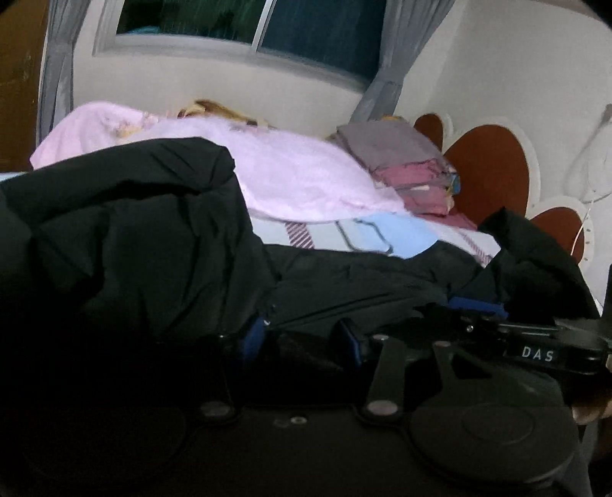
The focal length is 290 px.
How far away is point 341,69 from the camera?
1.396m

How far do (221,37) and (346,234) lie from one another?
57.50 inches

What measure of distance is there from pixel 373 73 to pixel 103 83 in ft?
5.094

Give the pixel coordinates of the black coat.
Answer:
(126, 237)

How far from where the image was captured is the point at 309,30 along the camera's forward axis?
1198 millimetres

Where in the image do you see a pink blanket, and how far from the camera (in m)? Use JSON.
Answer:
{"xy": [291, 172], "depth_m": 0.473}

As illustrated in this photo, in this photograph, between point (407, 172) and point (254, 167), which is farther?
point (407, 172)

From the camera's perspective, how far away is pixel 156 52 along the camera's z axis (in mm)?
1047

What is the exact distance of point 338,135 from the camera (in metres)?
1.445

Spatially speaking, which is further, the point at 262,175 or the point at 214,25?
the point at 214,25

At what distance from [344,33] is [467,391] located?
1.772 metres

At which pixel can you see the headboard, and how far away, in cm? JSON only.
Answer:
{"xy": [493, 172], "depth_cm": 110.9}

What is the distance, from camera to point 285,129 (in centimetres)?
151.3

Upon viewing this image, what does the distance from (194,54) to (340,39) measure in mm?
815

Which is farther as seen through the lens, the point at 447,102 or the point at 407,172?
the point at 447,102

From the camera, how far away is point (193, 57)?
3.704ft

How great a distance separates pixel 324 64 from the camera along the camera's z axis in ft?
4.450

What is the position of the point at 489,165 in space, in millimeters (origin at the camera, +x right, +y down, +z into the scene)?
(933, -447, 1128)

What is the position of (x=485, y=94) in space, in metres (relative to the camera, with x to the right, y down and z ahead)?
(1.035, -0.907, 1.155)

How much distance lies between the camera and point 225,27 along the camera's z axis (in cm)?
109.2
